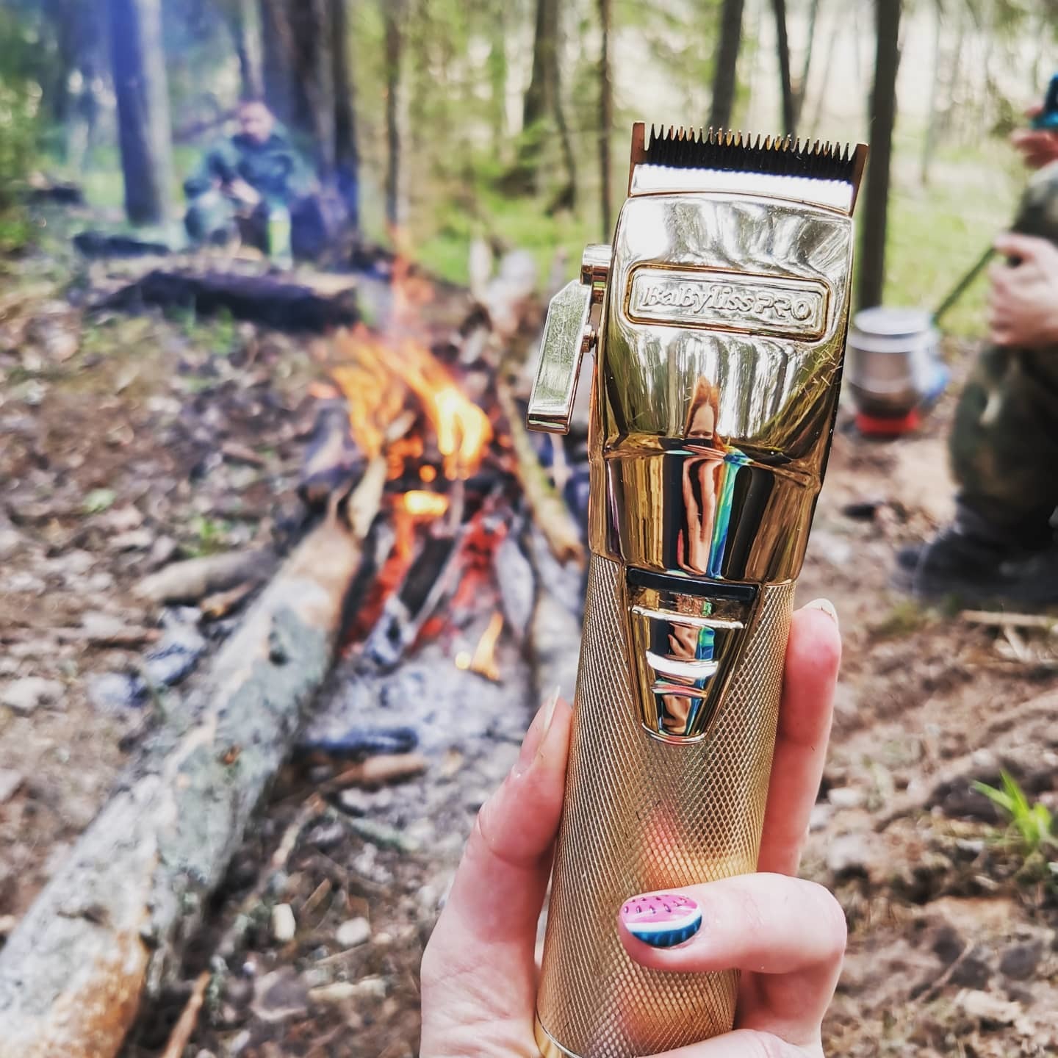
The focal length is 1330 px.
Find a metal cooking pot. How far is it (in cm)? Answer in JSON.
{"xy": [893, 361], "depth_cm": 178.7}
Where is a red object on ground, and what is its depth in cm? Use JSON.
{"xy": [887, 425], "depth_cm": 188.7}
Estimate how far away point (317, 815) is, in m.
1.31
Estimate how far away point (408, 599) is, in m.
1.51
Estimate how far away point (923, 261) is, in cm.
199.3
